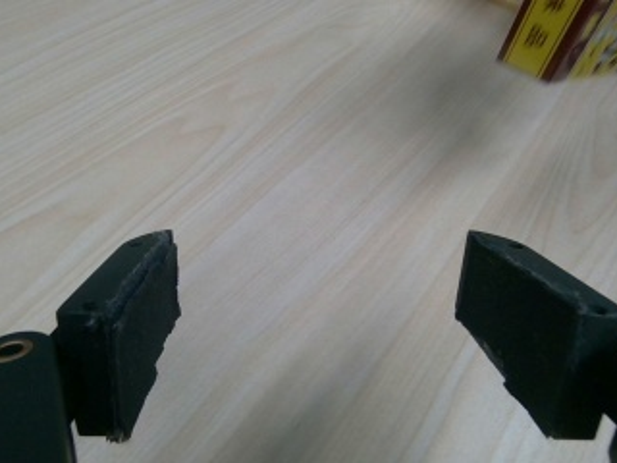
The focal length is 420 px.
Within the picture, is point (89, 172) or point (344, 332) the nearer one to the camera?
point (344, 332)

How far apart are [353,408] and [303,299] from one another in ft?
0.144

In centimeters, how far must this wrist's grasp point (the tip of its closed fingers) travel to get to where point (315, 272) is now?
6.2

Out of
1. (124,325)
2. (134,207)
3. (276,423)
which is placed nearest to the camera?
(124,325)

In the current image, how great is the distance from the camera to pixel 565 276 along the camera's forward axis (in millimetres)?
81

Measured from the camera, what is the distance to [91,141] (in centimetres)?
20.8

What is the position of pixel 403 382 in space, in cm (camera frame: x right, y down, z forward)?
(3.4, 5.4, 15.2)

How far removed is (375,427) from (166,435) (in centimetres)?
7.0

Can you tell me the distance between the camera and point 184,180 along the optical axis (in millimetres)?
198

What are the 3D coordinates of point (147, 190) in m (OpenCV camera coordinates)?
(-0.076, -0.020, 0.193)

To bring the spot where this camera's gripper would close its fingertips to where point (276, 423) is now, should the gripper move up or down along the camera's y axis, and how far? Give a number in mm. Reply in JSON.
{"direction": "down", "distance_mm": 57}

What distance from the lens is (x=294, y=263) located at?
177mm

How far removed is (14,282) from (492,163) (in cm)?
22.8

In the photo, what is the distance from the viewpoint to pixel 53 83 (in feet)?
0.761

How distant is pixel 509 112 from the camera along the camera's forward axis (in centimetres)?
24.4

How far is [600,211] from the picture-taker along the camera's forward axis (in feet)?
0.677

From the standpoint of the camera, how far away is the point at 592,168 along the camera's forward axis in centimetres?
22.3

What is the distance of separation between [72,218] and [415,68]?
213mm

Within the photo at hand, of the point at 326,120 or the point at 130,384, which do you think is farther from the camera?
the point at 326,120

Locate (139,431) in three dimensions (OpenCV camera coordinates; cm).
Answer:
(-5.6, 6.6, 13.5)

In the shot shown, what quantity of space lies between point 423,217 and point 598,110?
14.2 cm

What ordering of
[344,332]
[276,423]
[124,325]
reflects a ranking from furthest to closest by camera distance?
1. [344,332]
2. [276,423]
3. [124,325]

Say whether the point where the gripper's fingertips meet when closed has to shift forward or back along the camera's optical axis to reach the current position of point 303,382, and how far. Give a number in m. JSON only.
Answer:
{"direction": "forward", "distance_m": 0.035}

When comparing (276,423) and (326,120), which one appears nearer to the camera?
(276,423)

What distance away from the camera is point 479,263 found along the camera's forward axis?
9.6 cm

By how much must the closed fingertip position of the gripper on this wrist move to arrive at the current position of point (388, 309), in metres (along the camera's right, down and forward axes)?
(0.029, 0.023, 0.054)

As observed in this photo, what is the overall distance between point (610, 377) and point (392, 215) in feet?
0.418
